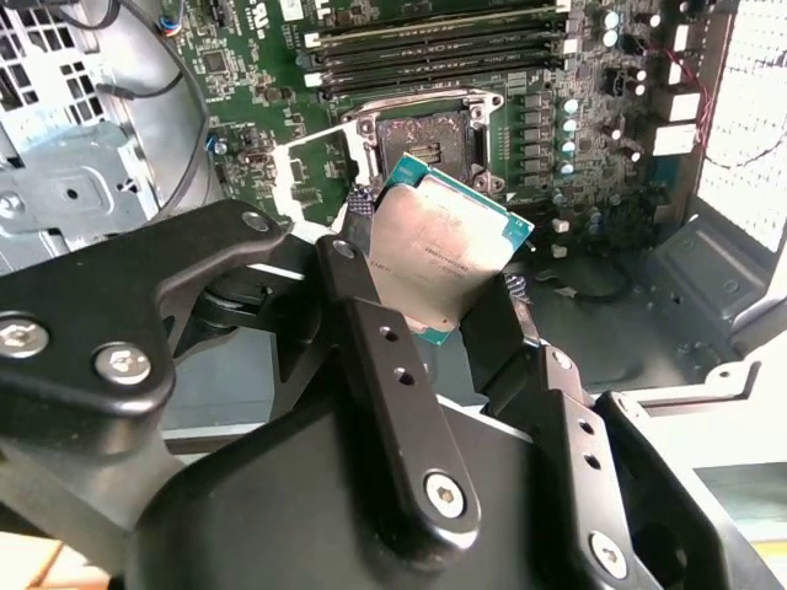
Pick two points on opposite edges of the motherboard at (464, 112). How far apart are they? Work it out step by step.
Real size ≈ 27.6 cm
Opposite edges: (210, 112), (646, 112)
Size in pixels = 646 − 210 = 436 px
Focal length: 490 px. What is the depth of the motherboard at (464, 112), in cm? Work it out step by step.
Distance = focal length × real size / size in pixels = 490 × 27.6 / 436 = 31.0 cm
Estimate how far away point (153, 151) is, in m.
0.338
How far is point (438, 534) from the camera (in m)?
0.058
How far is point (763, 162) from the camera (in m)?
0.237
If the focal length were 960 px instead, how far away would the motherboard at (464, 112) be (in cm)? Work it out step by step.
Distance = focal length × real size / size in pixels = 960 × 27.6 / 436 = 60.8 cm
